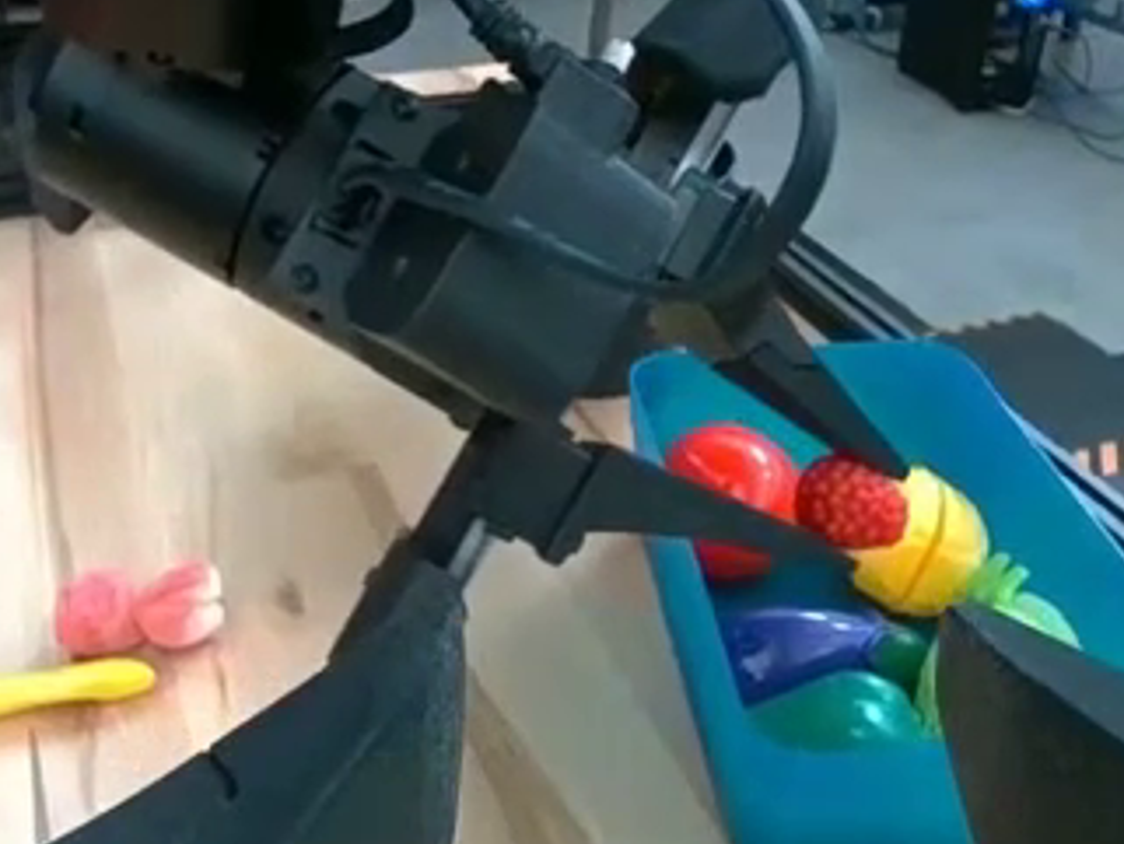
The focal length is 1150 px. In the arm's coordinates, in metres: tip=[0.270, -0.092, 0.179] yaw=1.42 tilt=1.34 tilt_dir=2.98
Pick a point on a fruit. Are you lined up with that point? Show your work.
Fruit: at (719, 457)
Spot straight below the gripper: below the image
Offset right in the image ≈ 0.027 m
Offset up in the image ≈ 0.245 m
Image right, in the arm's axes = (cos(yaw), sin(yaw)) = (cos(1.42), sin(1.42)) = (0.150, 0.989)
Image up, in the arm's axes = (-sin(yaw), cos(yaw)) = (-0.989, 0.150)
Move = offset right × image right + offset up × image up = 0.027 × (0.150, 0.989) + 0.245 × (-0.989, 0.150) = (-0.238, 0.063) m
Target = tip + move = (0.270, -0.092) + (-0.238, 0.063) = (0.032, -0.029) m
Length of the move = √((-0.238)² + 0.063²) = 0.246 m
Lined up (within 0.02 m)? 0.246 ≥ 0.02, so no
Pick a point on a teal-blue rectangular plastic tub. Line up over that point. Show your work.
Teal-blue rectangular plastic tub: at (845, 817)
Spot straight below the gripper: below the image
Offset right in the image ≈ 0.050 m
Offset up in the image ≈ 0.106 m
Image right, in the arm's axes = (cos(yaw), sin(yaw)) = (cos(1.42), sin(1.42)) = (0.150, 0.989)
Image up, in the arm's axes = (-sin(yaw), cos(yaw)) = (-0.989, 0.150)
Move = offset right × image right + offset up × image up = 0.050 × (0.150, 0.989) + 0.106 × (-0.989, 0.150) = (-0.097, 0.065) m
Target = tip + move = (0.270, -0.092) + (-0.097, 0.065) = (0.173, -0.027) m
Length of the move = √((-0.097)² + 0.065²) = 0.117 m
Already lined up (within 0.02 m)? 0.117 ≥ 0.02, so no
